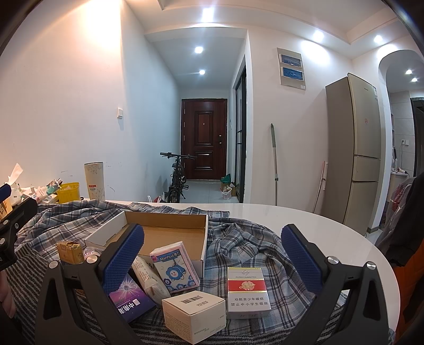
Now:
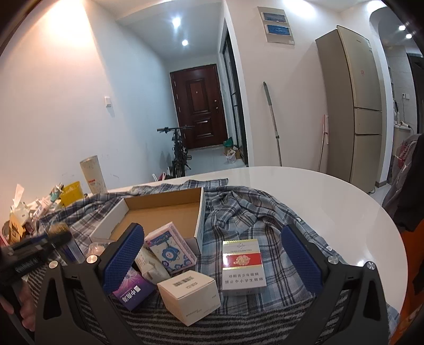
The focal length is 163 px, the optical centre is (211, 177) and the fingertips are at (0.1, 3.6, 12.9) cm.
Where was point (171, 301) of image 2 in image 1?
[178, 317]
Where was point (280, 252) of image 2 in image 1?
[280, 282]
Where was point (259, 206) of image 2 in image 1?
[261, 239]
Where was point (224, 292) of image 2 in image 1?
[229, 314]
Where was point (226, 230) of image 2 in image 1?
[229, 258]
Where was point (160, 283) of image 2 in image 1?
[166, 300]
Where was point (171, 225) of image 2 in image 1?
[181, 244]
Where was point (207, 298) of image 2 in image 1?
[216, 317]
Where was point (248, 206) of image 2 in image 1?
[250, 239]
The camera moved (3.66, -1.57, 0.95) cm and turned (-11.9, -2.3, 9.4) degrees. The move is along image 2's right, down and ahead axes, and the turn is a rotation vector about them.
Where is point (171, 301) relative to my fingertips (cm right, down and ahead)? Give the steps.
Match in image 1: (178, 317)
Lens distortion: too large to triangulate
Depth ≈ 13.3 cm
Right of the camera ≈ -4.2 cm
Down from the camera ≈ 13.2 cm
From the fingertips = (right, down, depth) − fingertips = (-4.2, 13.2, 13.3) − (0.1, 3.6, 12.9) = (-4.3, 9.6, 0.4) cm
Would closing now pinch that exact spot? no
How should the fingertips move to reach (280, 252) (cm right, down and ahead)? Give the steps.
Match in image 1: (280, 282)
Lens distortion: too large to triangulate
Depth ≈ 22.6 cm
Right of the camera ≈ 11.1 cm
Down from the camera ≈ 12.2 cm
From the fingertips = (right, down, depth) − fingertips = (11.1, 12.2, 22.6) − (0.1, 3.6, 12.9) = (11.0, 8.6, 9.7) cm
Would closing now pinch that exact spot? no
